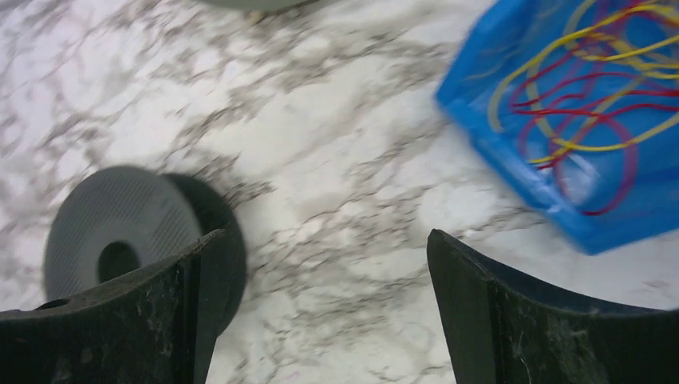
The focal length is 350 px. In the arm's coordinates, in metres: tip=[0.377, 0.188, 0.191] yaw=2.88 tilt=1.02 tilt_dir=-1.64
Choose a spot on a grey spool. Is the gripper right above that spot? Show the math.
Grey spool: pixel (126, 224)
Where the gripper would land: (396, 236)
Offset right in the picture ≈ -0.240 m
Offset up in the picture ≈ 0.013 m
Picture right, in the arm's axes = (cos(yaw), sin(yaw)) = (cos(2.88), sin(2.88)) = (-0.966, 0.259)
Picture up, in the arm's axes = (-sin(yaw), cos(yaw)) = (-0.259, -0.966)
Move = offset right · picture right + offset up · picture up = -0.240 · (-0.966, 0.259) + 0.013 · (-0.259, -0.966) = (0.228, -0.075) m
Goal = tip + move = (0.377, 0.188) + (0.228, -0.075) = (0.605, 0.113) m
Length of the move = √(0.228² + (-0.075)²) = 0.240 m
Lined up (within 0.02 m)? 0.240 ≥ 0.02, so no
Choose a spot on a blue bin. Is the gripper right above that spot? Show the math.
Blue bin: pixel (522, 24)
Where the gripper would land: (396, 236)
Offset right in the picture ≈ 0.099 m
Offset up in the picture ≈ 0.135 m
Picture right, in the arm's axes = (cos(yaw), sin(yaw)) = (cos(2.88), sin(2.88)) = (-0.966, 0.259)
Picture up, in the arm's axes = (-sin(yaw), cos(yaw)) = (-0.259, -0.966)
Move = offset right · picture right + offset up · picture up = 0.099 · (-0.966, 0.259) + 0.135 · (-0.259, -0.966) = (-0.131, -0.105) m
Goal = tip + move = (0.377, 0.188) + (-0.131, -0.105) = (0.246, 0.083) m
Length of the move = √((-0.131)² + (-0.105)²) = 0.168 m
Lined up (within 0.02 m)? 0.168 ≥ 0.02, so no
